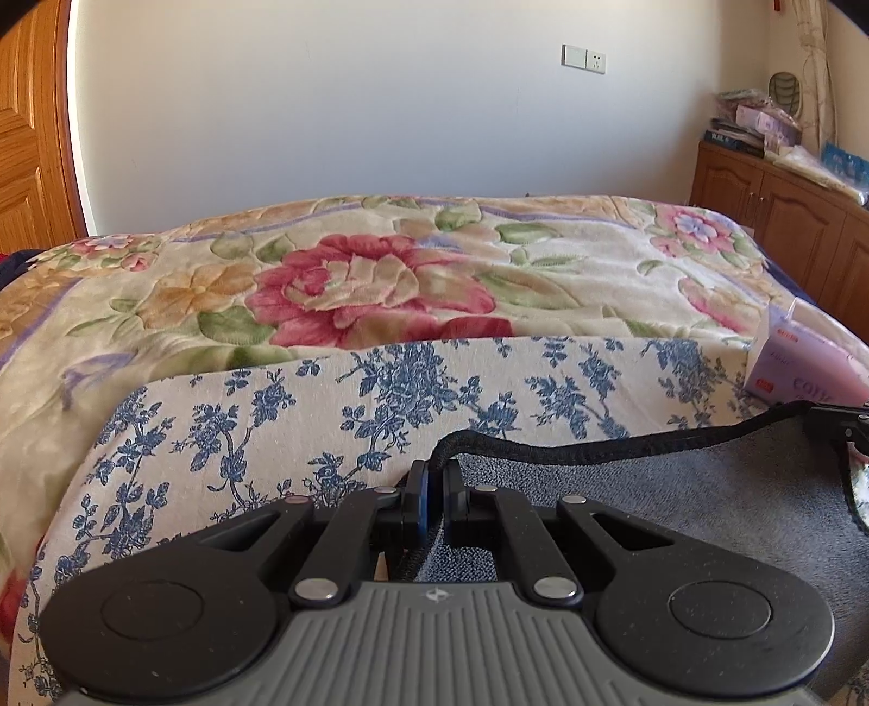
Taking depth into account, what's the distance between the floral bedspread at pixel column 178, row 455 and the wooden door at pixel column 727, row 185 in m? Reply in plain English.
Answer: Roughly 1.772 m in a straight line.
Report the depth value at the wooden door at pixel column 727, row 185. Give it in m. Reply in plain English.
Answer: Approximately 1.143 m.
